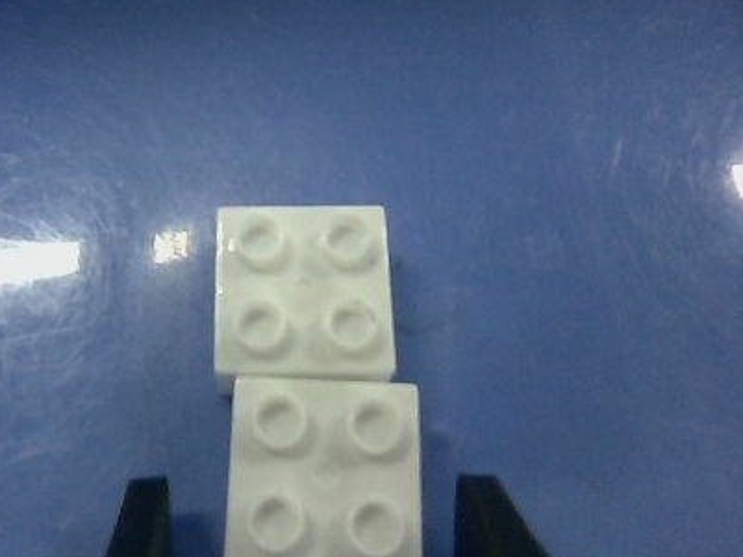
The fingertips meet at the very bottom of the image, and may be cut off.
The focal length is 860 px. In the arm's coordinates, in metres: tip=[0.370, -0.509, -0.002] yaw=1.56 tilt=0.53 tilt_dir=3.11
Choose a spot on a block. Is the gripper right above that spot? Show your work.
Block: at (325, 463)
Spot straight below the gripper: (313, 530)
Offset right in the image: about 0.001 m
Offset up in the image: about 0.009 m
Image right, in the arm's axes = (cos(yaw), sin(yaw)) = (cos(1.56), sin(1.56)) = (0.011, 1.000)
Image up, in the arm's axes = (-sin(yaw), cos(yaw)) = (-1.000, 0.011)
Move = offset right * image right + offset up * image up = 0.001 * (0.011, 1.000) + 0.009 * (-1.000, 0.011) = (-0.009, 0.001) m
New position = tip + move = (0.370, -0.509) + (-0.009, 0.001) = (0.361, -0.508) m
Length of the move = sqrt((-0.009)^2 + 0.001^2) = 0.009 m
Lined up (within 0.02 m)? 0.009 < 0.02, so yes
